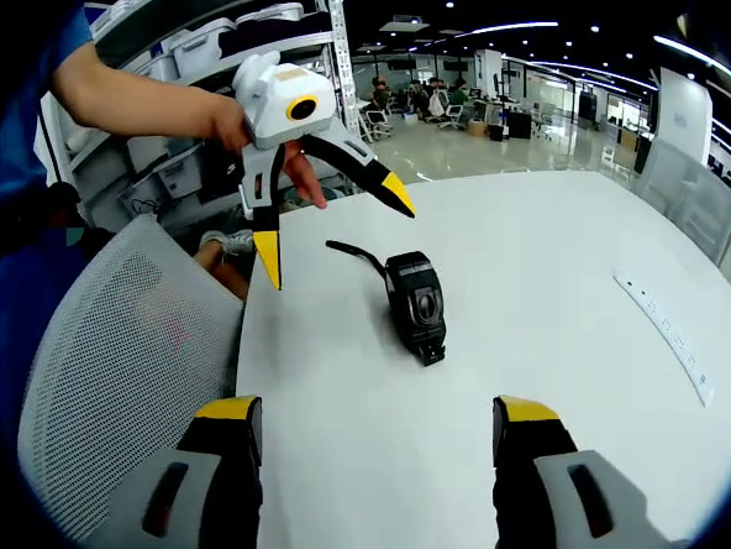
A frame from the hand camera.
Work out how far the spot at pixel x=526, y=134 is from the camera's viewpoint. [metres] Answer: 3.729 m
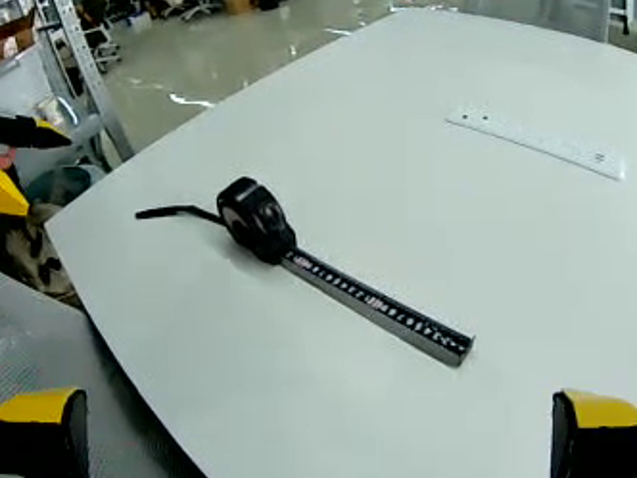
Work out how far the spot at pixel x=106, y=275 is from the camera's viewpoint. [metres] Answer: 0.495 m
